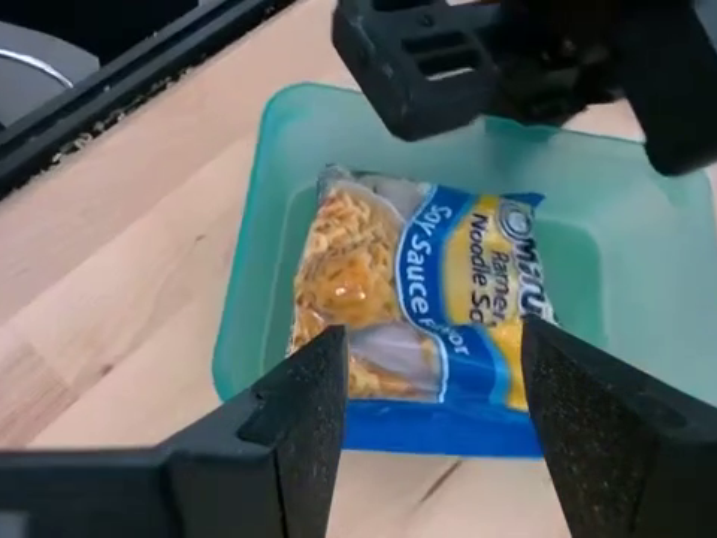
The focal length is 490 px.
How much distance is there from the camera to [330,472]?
0.089 metres

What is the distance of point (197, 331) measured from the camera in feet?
0.730

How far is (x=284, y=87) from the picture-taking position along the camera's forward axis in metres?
0.269

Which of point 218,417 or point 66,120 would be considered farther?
point 66,120

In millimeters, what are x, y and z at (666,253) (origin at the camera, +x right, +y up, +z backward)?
(174, 9, -262)

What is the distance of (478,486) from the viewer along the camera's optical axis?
21.3 cm

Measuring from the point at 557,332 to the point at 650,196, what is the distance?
22.5 centimetres

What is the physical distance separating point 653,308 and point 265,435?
10.02 inches

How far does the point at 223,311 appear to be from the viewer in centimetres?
22.5

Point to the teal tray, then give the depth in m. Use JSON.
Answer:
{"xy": [655, 269], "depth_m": 0.258}

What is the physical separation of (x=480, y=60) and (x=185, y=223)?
15.5 centimetres

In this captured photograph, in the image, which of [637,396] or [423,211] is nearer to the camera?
[637,396]

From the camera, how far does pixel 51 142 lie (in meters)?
0.239

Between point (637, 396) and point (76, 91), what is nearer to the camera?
point (637, 396)

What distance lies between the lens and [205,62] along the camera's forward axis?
270 millimetres

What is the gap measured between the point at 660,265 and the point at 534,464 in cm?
13.3

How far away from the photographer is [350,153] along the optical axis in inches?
9.94

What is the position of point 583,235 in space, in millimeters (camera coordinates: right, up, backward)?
(125, 19, -261)
